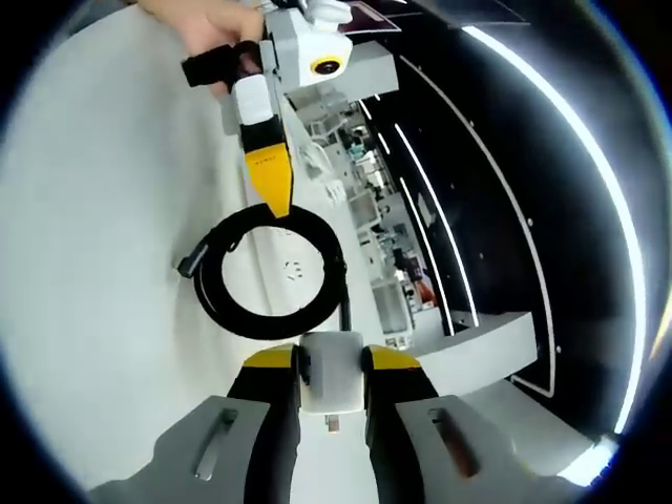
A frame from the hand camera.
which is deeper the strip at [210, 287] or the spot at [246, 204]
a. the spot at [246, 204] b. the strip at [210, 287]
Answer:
a
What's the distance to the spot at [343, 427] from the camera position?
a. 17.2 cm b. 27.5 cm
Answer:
b
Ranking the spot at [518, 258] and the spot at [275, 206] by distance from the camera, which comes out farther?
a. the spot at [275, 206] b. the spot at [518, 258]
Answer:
b
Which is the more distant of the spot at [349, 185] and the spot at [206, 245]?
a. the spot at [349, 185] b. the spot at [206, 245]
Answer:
a
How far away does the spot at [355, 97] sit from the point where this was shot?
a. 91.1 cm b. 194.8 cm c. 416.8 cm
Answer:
c
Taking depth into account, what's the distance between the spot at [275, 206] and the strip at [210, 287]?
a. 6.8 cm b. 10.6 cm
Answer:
a
